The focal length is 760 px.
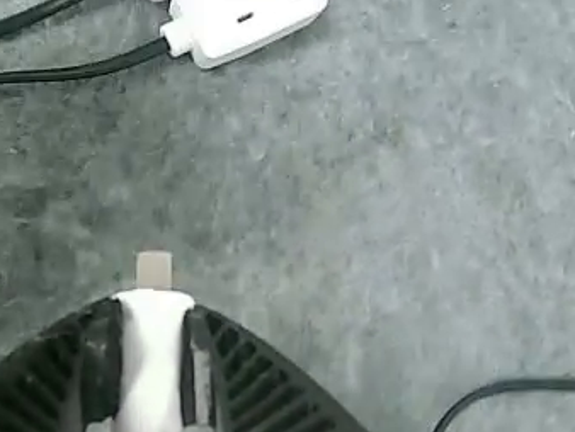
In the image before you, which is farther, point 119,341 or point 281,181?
point 281,181

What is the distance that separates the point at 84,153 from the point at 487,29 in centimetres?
16.9

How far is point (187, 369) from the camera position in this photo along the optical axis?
0.129 metres

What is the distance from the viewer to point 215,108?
0.273 meters

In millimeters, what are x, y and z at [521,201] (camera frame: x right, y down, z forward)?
(90, -6, 310)

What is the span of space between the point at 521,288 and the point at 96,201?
164mm

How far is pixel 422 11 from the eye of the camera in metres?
0.306

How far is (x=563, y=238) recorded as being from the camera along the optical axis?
31.4 centimetres

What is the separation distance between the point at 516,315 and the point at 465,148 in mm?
66

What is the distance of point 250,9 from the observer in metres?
0.261

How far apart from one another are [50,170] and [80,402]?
0.153m

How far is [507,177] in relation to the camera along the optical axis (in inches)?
12.17

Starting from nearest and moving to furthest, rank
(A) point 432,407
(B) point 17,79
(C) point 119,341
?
(C) point 119,341 → (B) point 17,79 → (A) point 432,407

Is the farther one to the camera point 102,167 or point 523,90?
point 523,90

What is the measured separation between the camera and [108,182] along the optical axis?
256mm

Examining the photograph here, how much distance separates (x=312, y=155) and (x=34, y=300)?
0.364 feet

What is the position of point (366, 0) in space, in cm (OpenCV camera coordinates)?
(3.0, -8.3, 29.9)

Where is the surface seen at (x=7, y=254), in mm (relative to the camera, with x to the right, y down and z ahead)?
(-91, 13, 243)

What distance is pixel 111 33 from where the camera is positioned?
26.4cm

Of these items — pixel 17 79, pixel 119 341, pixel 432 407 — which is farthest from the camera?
pixel 432 407

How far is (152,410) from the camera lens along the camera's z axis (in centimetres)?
12.5

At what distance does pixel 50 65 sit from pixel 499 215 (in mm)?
177

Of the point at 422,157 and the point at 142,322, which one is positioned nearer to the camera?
the point at 142,322
